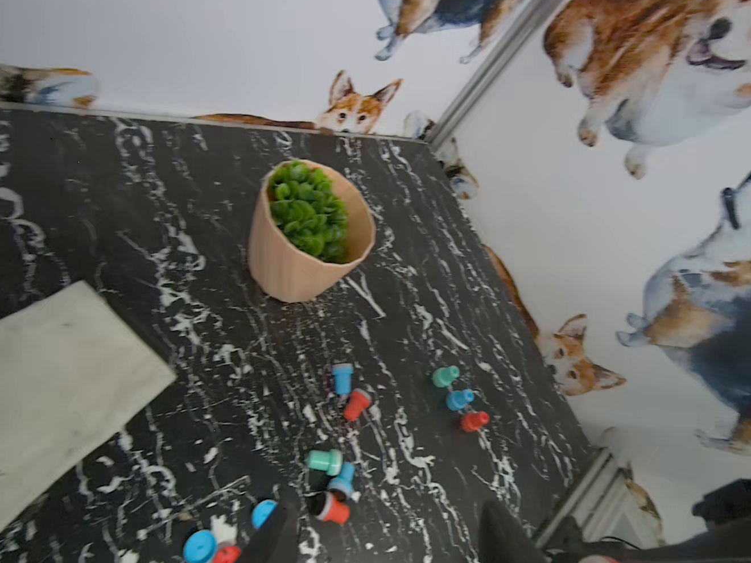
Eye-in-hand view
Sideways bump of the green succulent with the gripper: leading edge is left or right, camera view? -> Left
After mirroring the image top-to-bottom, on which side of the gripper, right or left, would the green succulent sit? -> Left
